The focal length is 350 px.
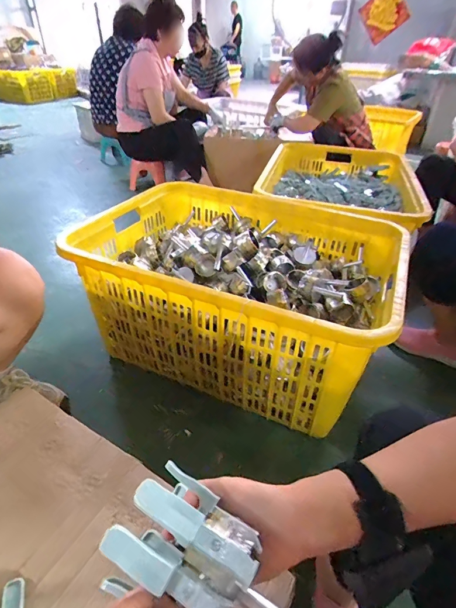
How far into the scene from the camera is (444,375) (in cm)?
116.2

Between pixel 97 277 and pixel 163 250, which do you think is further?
pixel 163 250

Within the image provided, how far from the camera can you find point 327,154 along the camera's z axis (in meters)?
1.922

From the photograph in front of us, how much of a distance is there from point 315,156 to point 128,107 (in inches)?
47.72

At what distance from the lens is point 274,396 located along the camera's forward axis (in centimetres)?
87.6

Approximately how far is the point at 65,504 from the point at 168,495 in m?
0.315

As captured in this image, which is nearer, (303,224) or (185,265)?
(185,265)

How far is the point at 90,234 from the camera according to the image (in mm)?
966

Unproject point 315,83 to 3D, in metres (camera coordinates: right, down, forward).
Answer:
(0.499, -1.248, 1.996)

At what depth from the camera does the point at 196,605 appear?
0.759 ft

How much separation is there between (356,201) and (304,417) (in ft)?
3.458

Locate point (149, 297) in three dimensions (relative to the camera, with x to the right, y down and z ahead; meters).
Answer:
(-0.187, -0.016, 0.843)

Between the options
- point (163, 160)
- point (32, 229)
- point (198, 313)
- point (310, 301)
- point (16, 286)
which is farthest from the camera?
point (163, 160)

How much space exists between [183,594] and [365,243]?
1.044 meters

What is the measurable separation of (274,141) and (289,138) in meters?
0.133

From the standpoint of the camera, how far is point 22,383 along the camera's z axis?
0.908m

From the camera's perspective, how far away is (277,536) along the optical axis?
0.928 feet

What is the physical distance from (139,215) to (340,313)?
2.321 feet

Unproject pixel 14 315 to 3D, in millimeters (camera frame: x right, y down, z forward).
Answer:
(-421, 22, 694)

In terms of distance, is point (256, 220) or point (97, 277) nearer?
point (97, 277)

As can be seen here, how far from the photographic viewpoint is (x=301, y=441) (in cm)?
94.1

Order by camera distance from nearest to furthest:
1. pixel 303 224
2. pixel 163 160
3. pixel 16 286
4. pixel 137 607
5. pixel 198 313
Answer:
1. pixel 137 607
2. pixel 16 286
3. pixel 198 313
4. pixel 303 224
5. pixel 163 160

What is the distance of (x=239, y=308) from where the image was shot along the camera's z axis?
2.342 ft
